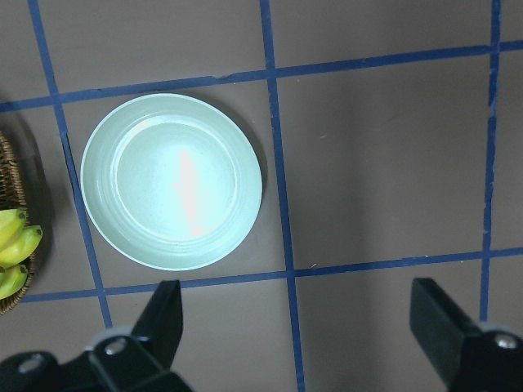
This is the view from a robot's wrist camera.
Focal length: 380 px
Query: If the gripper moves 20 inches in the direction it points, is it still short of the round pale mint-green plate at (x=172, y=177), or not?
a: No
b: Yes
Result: a
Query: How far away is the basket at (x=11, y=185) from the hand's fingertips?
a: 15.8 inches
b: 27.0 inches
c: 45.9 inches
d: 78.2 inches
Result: a
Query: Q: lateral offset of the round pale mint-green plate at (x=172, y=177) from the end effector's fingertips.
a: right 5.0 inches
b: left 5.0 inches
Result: b
